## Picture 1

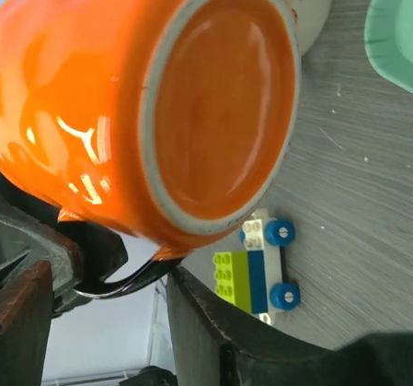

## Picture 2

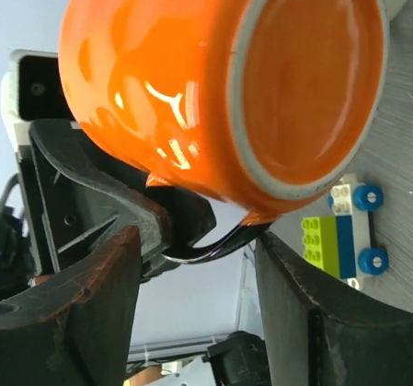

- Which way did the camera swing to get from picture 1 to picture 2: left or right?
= left
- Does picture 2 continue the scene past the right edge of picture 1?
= no
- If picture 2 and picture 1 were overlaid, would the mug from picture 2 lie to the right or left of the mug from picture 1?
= right
